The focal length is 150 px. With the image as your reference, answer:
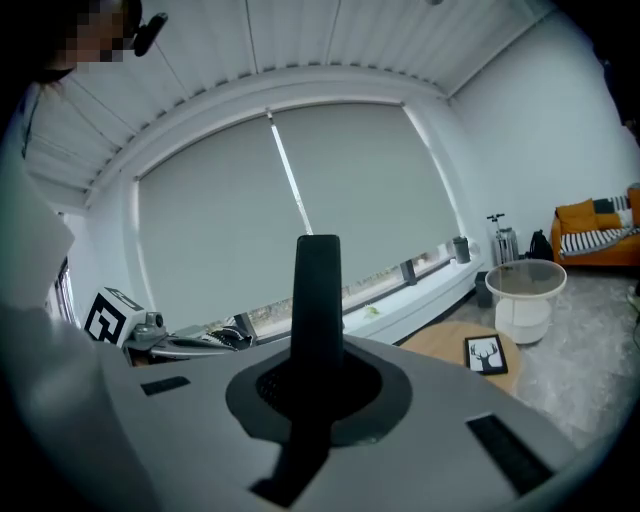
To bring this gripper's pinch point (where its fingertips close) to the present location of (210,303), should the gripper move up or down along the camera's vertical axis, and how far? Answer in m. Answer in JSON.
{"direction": "down", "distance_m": 0.315}

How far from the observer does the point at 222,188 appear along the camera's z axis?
1013 mm

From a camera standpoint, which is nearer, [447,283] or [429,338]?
[429,338]

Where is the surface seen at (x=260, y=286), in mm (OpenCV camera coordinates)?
(-479, 225, 1076)

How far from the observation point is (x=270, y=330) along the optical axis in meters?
1.216

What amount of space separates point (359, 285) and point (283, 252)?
0.773 meters

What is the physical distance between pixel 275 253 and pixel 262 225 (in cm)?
23.7

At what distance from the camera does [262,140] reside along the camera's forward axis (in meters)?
1.067

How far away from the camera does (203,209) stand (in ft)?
3.228

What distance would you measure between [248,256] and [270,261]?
173mm

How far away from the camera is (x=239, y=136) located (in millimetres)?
1023

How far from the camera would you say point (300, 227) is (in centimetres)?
113.7

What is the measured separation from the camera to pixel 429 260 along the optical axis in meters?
1.586

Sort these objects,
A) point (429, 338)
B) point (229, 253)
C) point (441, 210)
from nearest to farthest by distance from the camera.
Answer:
point (429, 338) → point (229, 253) → point (441, 210)

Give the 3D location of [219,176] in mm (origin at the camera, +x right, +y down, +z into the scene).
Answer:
(-858, -662, 1004)

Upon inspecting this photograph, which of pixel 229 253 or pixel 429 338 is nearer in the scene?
pixel 429 338

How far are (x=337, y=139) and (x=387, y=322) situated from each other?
1652 millimetres

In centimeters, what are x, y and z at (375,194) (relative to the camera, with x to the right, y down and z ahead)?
(46.3, -56.0, 125.4)

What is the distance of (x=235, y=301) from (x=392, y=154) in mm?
1985

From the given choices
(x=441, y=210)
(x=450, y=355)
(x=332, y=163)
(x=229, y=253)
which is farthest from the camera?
(x=441, y=210)

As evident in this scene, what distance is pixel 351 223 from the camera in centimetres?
121.5

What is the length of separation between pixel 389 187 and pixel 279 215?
1.032 meters

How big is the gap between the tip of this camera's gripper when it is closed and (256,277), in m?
1.091

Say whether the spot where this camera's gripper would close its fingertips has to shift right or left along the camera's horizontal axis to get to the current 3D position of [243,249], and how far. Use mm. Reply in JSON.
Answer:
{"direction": "left", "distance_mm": 598}

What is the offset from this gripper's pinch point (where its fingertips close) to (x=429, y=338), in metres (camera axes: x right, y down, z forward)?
(0.498, 0.327, 0.457)

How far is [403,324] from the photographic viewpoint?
1.079m
